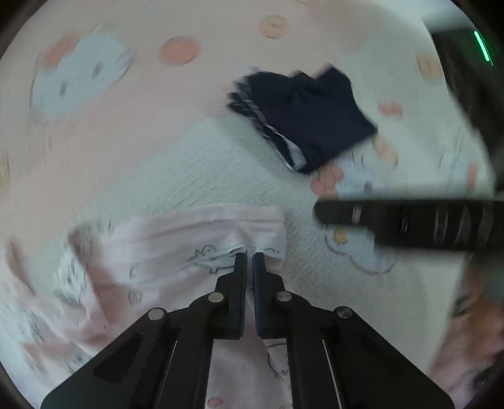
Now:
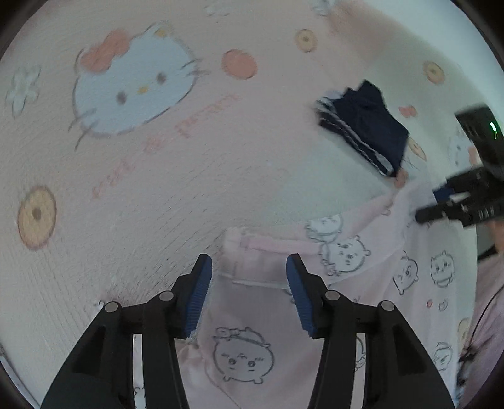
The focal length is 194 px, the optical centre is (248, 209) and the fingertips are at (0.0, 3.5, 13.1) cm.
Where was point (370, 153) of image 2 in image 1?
[277, 139]
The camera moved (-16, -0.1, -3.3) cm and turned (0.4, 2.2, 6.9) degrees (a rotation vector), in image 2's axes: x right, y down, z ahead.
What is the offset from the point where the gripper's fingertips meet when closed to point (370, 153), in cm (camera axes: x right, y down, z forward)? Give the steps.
Same point in image 1: (277, 139)
Lens distortion: too large to triangulate
Depth by eye ≈ 20.7 cm
Right of the camera ≈ 15.6 cm
Down from the camera ≈ -7.1 cm
From the fingertips = (right, down, depth) - fingertips = (15.6, -7.1, 20.7) - (0.0, 3.5, 13.1) = (15.6, -10.6, 7.6) cm
Between the fingers? no
